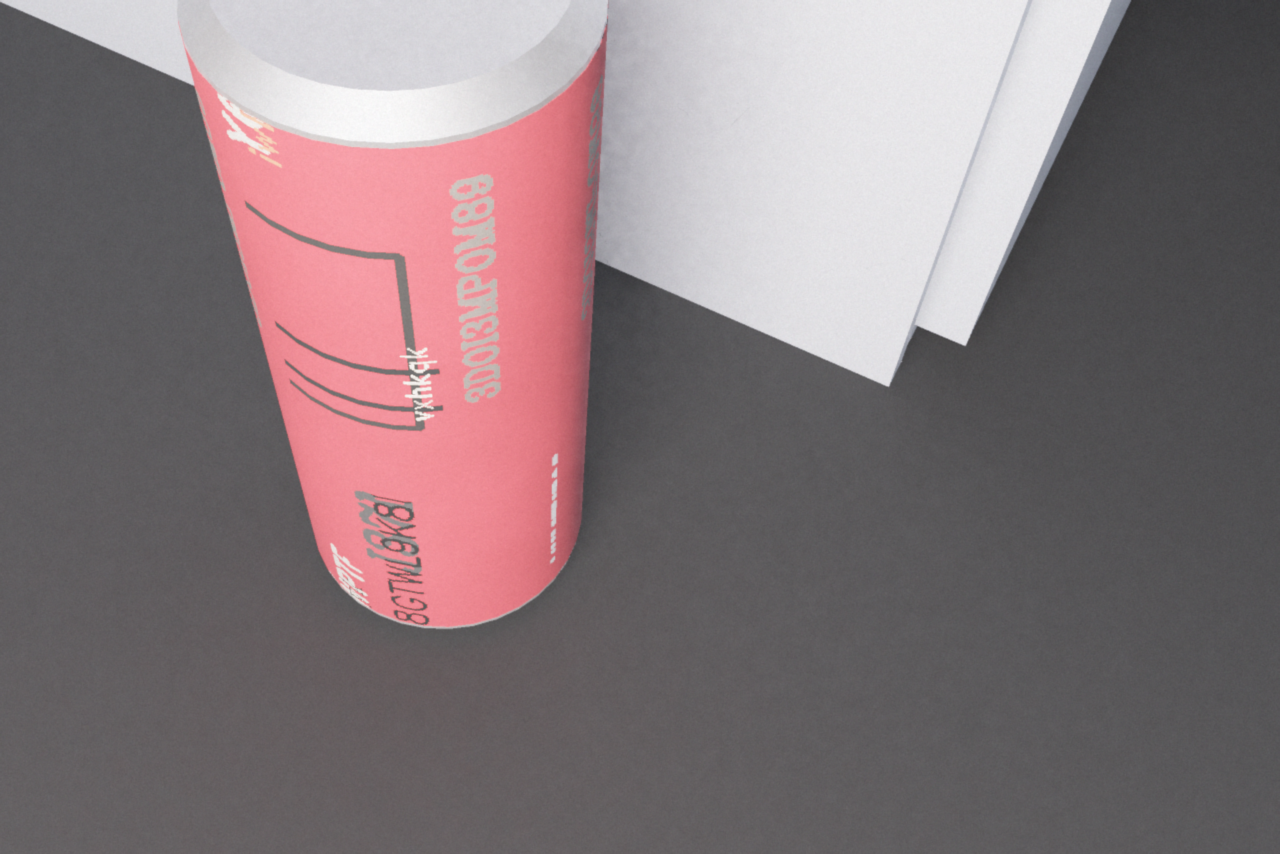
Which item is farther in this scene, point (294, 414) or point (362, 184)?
point (294, 414)

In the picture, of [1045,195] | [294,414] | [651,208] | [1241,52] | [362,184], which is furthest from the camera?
[1241,52]

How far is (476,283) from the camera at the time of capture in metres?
0.181

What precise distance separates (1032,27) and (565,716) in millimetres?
148

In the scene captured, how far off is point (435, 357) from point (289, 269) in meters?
0.023

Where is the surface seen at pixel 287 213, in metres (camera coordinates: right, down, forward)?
(-0.044, -0.026, 0.171)

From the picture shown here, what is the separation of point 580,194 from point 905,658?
0.418 feet

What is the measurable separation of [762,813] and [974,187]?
0.410 ft

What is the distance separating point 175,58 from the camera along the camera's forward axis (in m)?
0.339

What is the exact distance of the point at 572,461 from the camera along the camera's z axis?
241 millimetres

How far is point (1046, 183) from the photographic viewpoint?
344 mm

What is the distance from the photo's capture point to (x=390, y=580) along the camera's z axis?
0.811 feet

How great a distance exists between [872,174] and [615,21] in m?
0.057

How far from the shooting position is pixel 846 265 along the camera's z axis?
283 mm

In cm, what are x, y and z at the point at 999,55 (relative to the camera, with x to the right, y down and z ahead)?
(6.0, -6.2, 22.8)

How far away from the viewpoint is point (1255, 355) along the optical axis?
0.317 m

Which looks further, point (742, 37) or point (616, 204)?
point (616, 204)

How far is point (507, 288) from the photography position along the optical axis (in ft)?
0.607

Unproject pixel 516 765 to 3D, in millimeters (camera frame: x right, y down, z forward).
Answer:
(-22, 62, 251)

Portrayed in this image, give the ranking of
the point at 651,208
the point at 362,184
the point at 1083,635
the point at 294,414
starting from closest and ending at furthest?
the point at 362,184, the point at 294,414, the point at 1083,635, the point at 651,208

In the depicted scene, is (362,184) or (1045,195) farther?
(1045,195)

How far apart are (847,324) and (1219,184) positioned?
0.394 ft

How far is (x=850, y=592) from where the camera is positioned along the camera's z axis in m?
0.275
